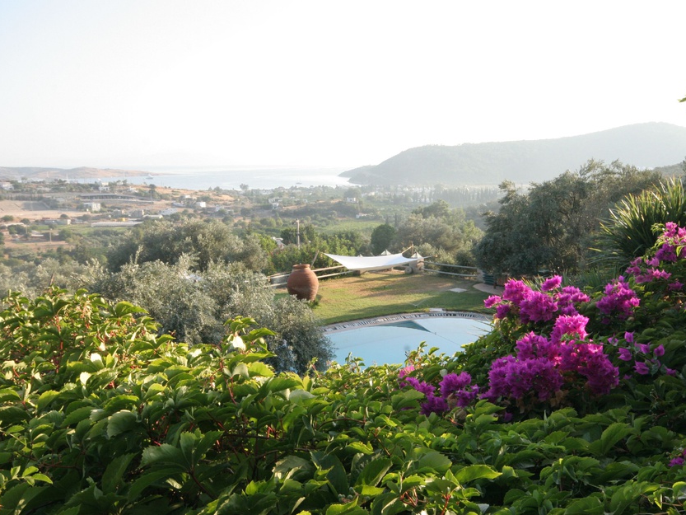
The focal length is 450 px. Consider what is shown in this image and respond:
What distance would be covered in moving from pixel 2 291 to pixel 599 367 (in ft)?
52.2

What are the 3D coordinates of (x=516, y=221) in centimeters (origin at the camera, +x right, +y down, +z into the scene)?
(541, -112, 1382)

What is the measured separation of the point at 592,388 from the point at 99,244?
2653 cm

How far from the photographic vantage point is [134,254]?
48.1ft

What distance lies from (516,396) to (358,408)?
91cm

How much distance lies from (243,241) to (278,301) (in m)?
8.87

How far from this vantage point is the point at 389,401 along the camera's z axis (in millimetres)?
1287

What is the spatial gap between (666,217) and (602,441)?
357cm

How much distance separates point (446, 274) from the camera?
54.0 ft

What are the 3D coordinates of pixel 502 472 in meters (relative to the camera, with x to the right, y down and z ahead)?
(0.32, 0.43, 0.89)

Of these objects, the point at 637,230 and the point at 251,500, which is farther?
the point at 637,230

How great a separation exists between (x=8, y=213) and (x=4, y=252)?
8.98 meters

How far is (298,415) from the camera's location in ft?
2.73

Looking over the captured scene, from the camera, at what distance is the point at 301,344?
7.10m

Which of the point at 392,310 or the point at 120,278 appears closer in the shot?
the point at 120,278

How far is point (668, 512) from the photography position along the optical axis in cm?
70

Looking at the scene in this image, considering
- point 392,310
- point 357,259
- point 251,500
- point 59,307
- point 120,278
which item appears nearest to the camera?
point 251,500

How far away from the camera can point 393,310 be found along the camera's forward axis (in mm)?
11568

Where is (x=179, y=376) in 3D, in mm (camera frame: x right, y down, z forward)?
(-340, 248, 938)

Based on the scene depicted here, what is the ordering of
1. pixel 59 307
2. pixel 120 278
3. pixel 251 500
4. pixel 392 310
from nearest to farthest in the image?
pixel 251 500, pixel 59 307, pixel 120 278, pixel 392 310

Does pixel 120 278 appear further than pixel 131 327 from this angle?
Yes

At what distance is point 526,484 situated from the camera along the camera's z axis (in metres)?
0.92

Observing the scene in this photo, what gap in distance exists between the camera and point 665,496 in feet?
2.53
